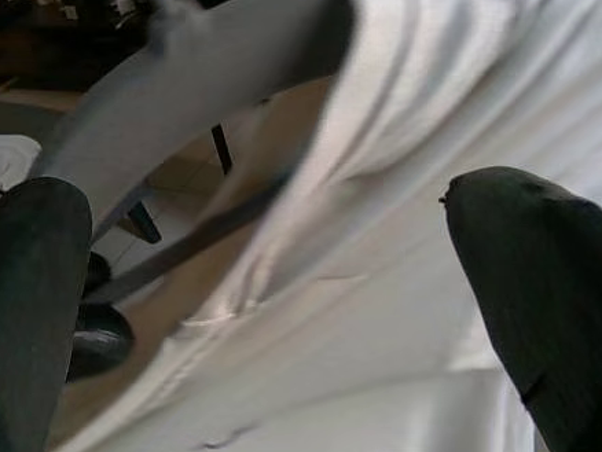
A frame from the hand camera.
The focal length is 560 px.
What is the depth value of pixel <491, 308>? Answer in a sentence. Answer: The estimated depth of pixel <491, 308> from the camera is 9.3 cm.
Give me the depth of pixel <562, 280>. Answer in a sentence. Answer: From the viewpoint of this photo, pixel <562, 280> is 7.5 cm away.
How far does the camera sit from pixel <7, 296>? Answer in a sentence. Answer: The z-distance from the camera to pixel <7, 296> is 6.6 cm.
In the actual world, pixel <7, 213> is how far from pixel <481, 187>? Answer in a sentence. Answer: The distance from pixel <7, 213> to pixel <481, 187> is 8.1 cm.
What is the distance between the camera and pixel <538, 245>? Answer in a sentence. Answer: In camera coordinates, pixel <538, 245> has a depth of 8.0 cm.
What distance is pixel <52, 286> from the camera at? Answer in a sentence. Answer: From the lens, pixel <52, 286> is about 7.3 cm away.
